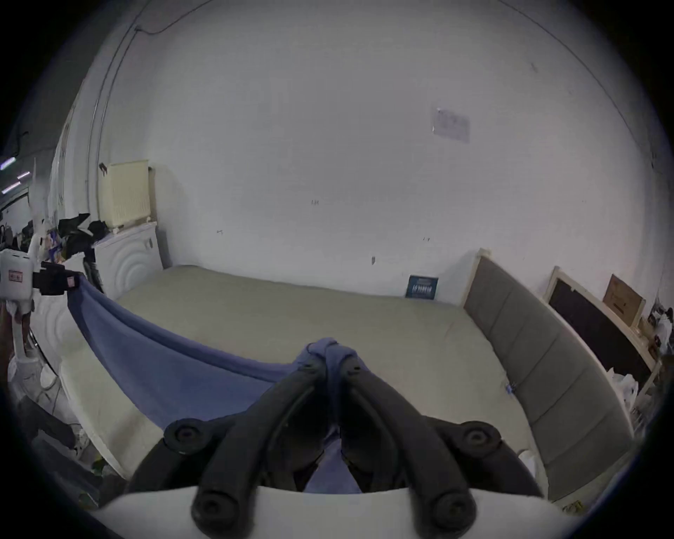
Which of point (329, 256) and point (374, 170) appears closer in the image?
point (374, 170)

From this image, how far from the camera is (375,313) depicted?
908mm

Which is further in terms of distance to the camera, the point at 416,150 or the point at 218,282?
the point at 218,282

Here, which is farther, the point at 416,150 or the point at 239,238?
the point at 239,238

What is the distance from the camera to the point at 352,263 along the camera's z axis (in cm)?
107.7

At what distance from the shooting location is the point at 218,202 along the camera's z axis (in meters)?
1.048

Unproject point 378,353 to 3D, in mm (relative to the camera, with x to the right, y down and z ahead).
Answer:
(151, 301, 668)

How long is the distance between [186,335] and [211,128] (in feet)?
3.859

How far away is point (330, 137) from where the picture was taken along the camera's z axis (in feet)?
2.789

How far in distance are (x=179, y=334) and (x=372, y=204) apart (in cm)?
106.1

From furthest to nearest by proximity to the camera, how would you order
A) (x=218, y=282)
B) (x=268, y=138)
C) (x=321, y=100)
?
(x=218, y=282) → (x=268, y=138) → (x=321, y=100)

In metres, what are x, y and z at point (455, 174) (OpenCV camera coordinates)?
(0.602, -0.485, 0.825)

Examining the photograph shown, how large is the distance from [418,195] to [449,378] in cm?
82.1

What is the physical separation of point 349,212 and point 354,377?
96.3 cm

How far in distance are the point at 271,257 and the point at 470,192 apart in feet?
3.832

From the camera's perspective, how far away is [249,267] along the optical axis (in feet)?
3.843

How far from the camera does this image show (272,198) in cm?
100.3

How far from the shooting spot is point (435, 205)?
90.4 cm

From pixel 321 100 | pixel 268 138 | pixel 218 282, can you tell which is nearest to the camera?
pixel 321 100

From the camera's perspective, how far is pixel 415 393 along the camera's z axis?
19.68 inches

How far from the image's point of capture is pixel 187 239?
1178 mm

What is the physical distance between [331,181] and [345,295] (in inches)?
23.41

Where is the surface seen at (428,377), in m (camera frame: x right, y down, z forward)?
(0.301, 0.353, 0.554)
